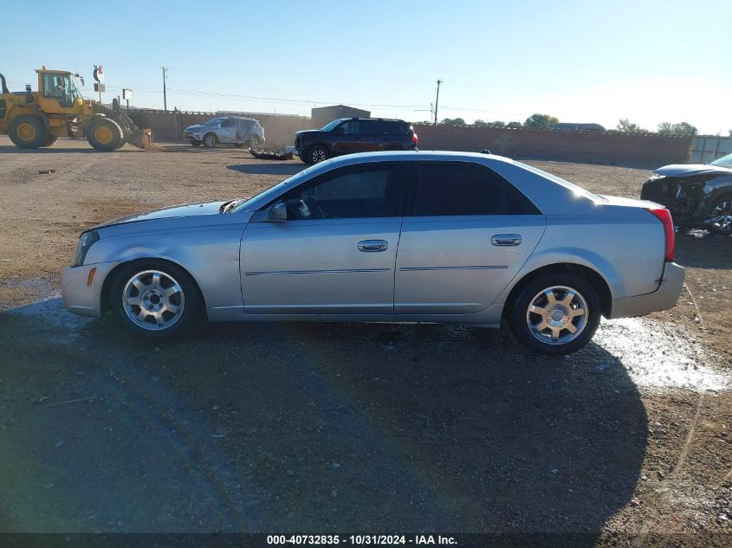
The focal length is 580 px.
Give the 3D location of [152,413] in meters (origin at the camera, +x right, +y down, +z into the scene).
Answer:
(-1.36, 0.89, 3.70)

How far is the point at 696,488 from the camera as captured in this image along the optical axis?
125 inches

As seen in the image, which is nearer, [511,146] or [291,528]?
[291,528]

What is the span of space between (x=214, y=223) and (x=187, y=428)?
179 centimetres

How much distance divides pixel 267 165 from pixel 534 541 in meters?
21.6

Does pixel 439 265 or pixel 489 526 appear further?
pixel 439 265

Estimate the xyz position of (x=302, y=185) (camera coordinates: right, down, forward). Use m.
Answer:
(-0.52, -0.73, 4.82)

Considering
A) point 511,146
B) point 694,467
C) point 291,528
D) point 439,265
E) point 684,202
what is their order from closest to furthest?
point 291,528
point 694,467
point 439,265
point 684,202
point 511,146

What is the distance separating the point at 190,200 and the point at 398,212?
29.5 ft

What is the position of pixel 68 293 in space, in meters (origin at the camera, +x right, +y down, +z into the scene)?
(-2.47, 0.17, 4.83)

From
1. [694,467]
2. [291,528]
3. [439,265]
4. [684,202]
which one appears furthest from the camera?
[684,202]

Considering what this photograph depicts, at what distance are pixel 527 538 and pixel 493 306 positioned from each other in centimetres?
223

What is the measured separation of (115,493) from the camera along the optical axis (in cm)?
294

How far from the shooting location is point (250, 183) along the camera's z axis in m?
16.6

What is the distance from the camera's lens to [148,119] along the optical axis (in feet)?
153

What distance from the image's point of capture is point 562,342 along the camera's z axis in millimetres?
4773

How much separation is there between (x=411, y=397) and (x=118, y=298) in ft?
8.29

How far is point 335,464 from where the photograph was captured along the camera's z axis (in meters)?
3.26

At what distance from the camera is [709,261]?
28.8ft

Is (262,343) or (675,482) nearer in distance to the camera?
(675,482)

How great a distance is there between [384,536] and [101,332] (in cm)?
343

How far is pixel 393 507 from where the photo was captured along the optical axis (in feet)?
9.59

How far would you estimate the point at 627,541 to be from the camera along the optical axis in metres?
2.75
